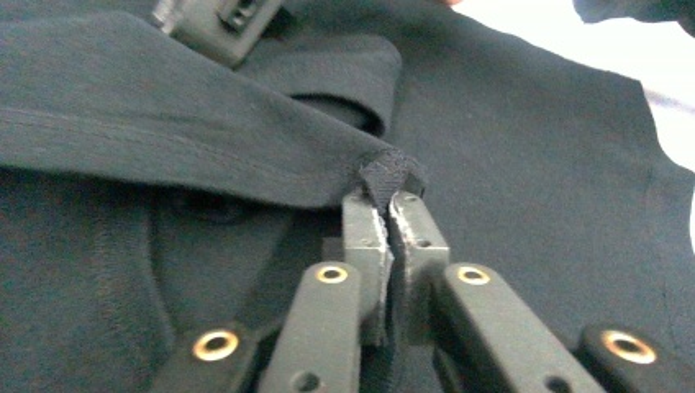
<question>Give me the depth of the garment at x=533, y=164. Round it. (Use "NOT_FOUND" if it's out of view.)</question>
<answer>0.17 metres.</answer>
<question>If I drew a straight line from pixel x=264, y=107 to pixel x=676, y=82, how long would it be? Round it.</question>
<answer>0.30 metres.</answer>
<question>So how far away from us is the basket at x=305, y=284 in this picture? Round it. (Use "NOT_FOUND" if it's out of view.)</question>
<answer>NOT_FOUND</answer>
